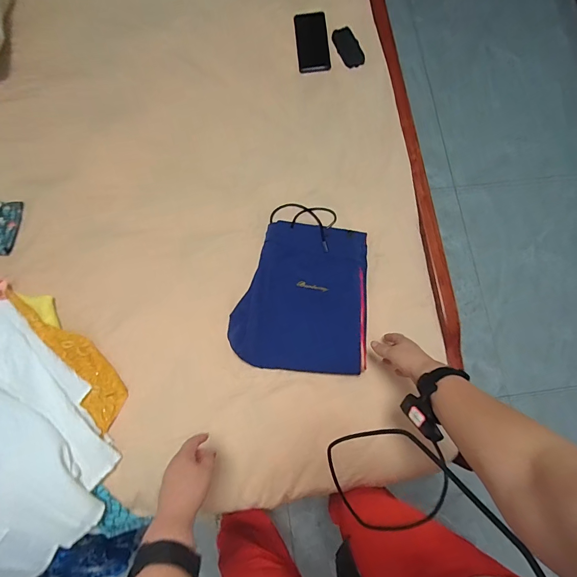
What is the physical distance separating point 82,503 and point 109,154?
2.315 feet

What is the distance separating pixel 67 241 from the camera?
77.3 centimetres

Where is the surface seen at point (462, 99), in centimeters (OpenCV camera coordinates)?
(75.3, -81.8, 156.1)

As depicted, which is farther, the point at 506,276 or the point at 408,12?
the point at 408,12

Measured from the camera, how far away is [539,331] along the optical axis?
1.309 metres

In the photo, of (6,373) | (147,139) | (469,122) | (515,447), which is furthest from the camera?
(469,122)

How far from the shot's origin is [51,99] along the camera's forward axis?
0.853 m

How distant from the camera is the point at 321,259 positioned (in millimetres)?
753

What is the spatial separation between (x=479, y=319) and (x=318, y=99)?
907mm

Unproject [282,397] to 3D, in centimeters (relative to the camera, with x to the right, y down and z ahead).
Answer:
(-1.2, 21.4, 71.0)

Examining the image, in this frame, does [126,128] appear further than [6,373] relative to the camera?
Yes

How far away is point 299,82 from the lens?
916 mm

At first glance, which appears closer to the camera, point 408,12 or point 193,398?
point 193,398

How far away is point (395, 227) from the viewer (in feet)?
2.627

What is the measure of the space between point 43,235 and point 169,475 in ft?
1.984

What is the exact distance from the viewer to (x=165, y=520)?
41.0 cm

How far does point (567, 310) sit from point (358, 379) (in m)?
1.074

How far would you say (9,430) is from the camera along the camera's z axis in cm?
61.0

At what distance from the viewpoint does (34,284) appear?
0.738 m

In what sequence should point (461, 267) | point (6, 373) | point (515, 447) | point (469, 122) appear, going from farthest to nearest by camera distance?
point (469, 122), point (461, 267), point (6, 373), point (515, 447)

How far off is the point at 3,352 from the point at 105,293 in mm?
199

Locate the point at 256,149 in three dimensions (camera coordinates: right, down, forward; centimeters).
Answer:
(-7.5, -32.6, 84.4)

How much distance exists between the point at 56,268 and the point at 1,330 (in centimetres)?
15.1
